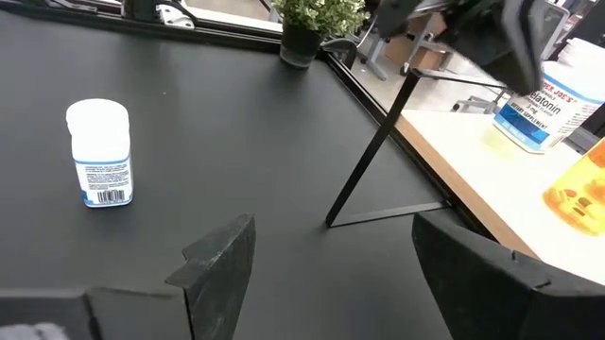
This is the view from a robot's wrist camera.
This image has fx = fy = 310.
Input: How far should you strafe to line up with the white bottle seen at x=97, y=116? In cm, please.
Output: 16.4 centimeters to the left
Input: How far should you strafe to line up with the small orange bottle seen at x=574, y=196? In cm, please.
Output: 16.0 centimeters to the right
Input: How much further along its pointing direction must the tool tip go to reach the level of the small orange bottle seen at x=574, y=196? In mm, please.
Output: 78 millimeters
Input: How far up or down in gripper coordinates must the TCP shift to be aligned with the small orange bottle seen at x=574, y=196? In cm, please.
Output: 2.6 centimeters down
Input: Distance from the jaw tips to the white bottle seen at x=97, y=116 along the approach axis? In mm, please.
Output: 129 millimeters
